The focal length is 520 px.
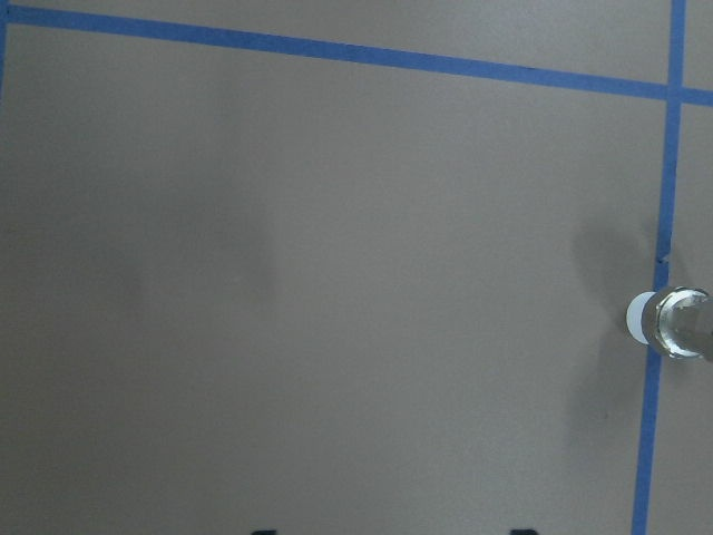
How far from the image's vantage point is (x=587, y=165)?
318 millimetres

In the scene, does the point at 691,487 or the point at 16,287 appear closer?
the point at 16,287

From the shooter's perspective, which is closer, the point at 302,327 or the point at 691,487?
the point at 302,327

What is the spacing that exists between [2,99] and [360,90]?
200mm

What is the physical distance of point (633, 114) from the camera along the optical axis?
32.1 centimetres

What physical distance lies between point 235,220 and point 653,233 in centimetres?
25.6

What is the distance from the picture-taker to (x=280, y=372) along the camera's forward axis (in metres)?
0.301

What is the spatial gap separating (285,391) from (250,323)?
4.5cm

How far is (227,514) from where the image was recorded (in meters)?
0.299

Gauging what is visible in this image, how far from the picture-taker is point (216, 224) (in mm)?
297

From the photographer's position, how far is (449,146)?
310 millimetres

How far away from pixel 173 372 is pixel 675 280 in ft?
1.020

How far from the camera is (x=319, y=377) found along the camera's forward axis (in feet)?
0.995

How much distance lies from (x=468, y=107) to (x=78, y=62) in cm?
22.5

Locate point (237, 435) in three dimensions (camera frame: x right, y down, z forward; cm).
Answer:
(-6.9, 9.6, 29.9)

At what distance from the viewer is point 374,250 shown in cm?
30.6

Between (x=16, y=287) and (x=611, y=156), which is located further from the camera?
(x=611, y=156)

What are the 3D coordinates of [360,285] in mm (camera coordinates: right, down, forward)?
(2, 10, 305)

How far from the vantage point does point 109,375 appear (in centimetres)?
29.2

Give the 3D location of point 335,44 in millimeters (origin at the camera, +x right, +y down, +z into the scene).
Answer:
(-12, -132, 303)

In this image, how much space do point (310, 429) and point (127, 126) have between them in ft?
0.664
